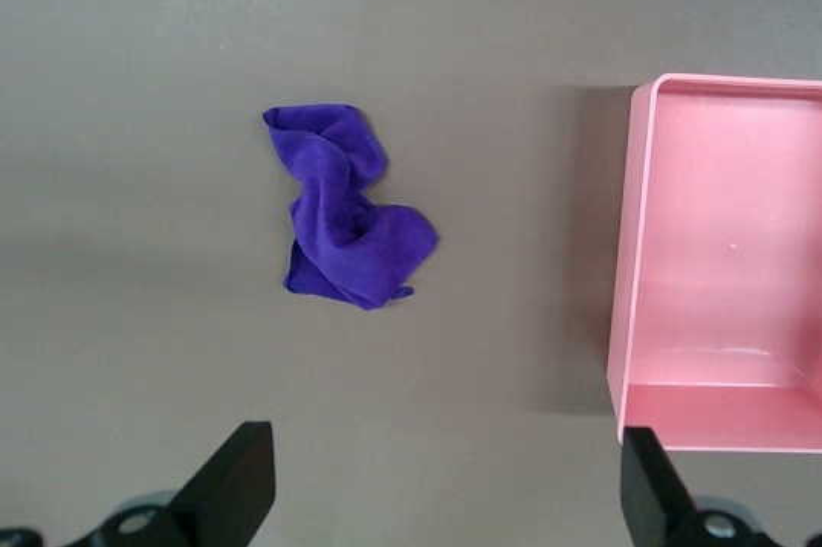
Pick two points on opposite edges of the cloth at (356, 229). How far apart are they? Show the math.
Physical size ≈ 19.2 cm
Edges: (341, 105), (367, 309)
Size in pixels = √((367 - 341)² + (309 - 105)²) = 206 px
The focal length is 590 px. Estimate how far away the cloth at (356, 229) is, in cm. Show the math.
Depth = focal length × physical size / size in pixels = 590 × 19.2 / 206 = 55.0 cm
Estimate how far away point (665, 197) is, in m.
0.56
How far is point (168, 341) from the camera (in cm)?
59.4
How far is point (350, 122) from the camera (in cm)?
53.2
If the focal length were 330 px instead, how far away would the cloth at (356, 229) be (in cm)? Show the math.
Depth = focal length × physical size / size in pixels = 330 × 19.2 / 206 = 30.8 cm
